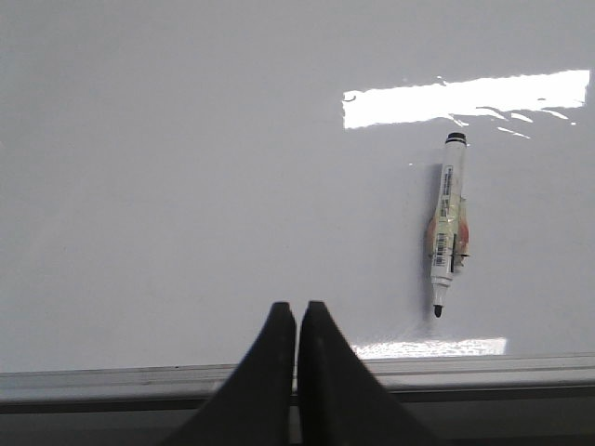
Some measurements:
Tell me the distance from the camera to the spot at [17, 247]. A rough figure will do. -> approx. 346 millimetres
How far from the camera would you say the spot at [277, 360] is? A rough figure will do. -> approx. 84 millimetres
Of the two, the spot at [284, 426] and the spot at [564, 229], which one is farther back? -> the spot at [564, 229]
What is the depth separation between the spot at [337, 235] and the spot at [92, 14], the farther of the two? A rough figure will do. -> approx. 73 millimetres
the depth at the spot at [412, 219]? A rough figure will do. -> approx. 350 millimetres
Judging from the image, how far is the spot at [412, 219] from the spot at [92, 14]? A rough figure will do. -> approx. 336 millimetres
